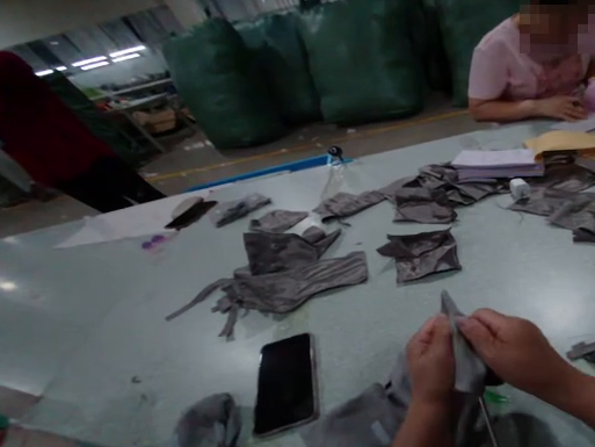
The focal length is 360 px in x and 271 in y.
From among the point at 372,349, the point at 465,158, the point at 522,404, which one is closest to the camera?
the point at 522,404

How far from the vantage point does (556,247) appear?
0.479m

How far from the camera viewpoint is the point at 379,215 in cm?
82.1

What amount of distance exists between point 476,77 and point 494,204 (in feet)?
2.364

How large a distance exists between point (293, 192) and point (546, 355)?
0.972m

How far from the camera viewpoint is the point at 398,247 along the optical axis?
0.625 meters

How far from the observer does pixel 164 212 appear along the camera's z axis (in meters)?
1.411

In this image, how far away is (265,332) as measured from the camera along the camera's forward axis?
611mm

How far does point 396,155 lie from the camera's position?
1.206 meters

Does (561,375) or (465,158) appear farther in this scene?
(465,158)

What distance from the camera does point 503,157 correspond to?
734mm

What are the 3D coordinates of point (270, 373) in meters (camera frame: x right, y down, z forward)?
(-0.035, 0.266, 0.506)

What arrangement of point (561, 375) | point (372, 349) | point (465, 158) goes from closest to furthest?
point (561, 375), point (372, 349), point (465, 158)

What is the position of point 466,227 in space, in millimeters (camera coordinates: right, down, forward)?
(316, 6, 633)

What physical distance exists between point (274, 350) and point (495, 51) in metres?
1.192

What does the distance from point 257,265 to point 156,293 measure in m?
0.259

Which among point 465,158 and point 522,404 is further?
point 465,158

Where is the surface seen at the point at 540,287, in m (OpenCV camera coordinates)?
(0.341, 0.122, 0.430)

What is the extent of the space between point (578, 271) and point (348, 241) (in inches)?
17.93

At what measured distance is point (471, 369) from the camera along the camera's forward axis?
0.257 m

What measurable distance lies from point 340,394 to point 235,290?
30.7 centimetres

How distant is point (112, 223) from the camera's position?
1.513 m
